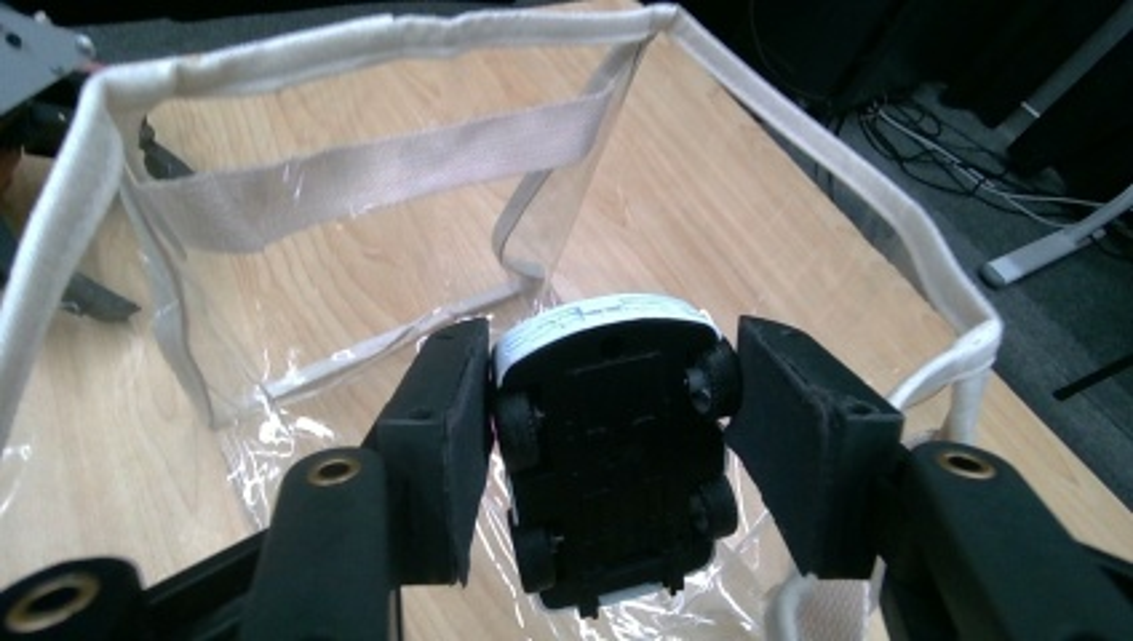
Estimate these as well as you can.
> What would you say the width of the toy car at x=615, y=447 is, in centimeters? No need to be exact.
4
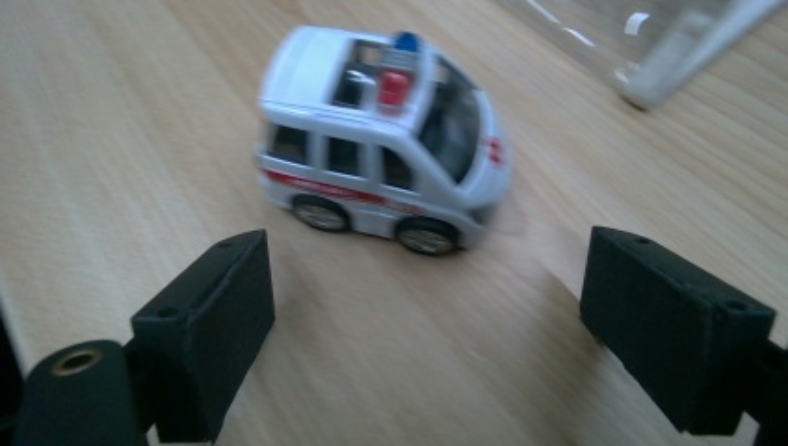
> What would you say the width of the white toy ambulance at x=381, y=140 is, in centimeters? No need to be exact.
6
